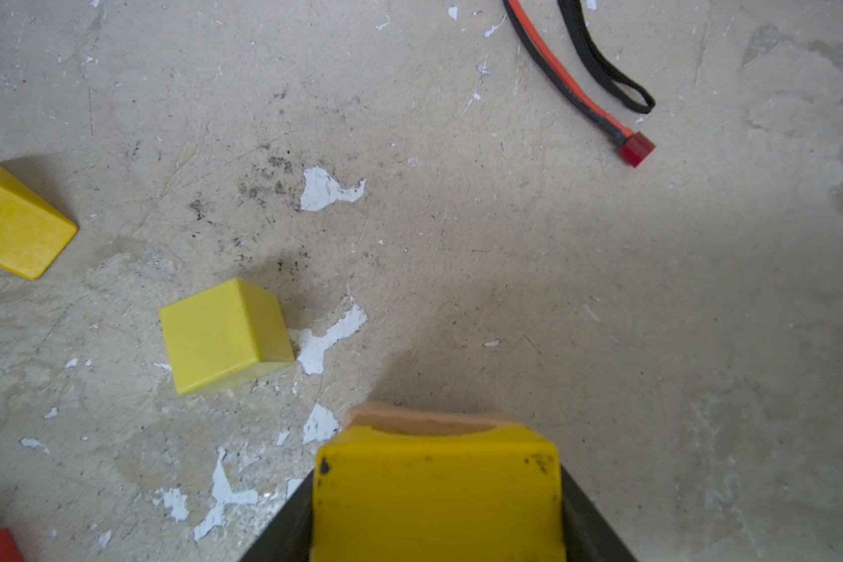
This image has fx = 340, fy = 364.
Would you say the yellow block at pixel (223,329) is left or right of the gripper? Left.
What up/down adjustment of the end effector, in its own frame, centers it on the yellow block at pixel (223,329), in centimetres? Up 2.5 cm.
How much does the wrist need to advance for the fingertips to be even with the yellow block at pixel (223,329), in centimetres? About 3.8 cm.
